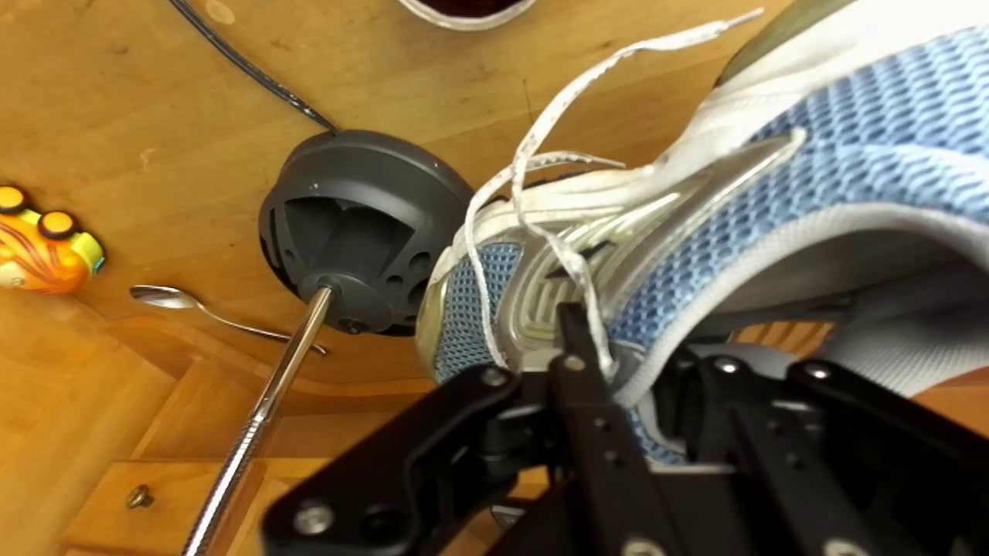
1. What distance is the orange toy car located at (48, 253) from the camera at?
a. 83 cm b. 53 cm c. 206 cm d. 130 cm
b
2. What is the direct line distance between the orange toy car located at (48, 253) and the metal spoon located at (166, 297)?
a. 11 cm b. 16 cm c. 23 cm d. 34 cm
a
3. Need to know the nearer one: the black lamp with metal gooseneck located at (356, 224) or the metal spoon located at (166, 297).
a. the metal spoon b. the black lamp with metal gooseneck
b
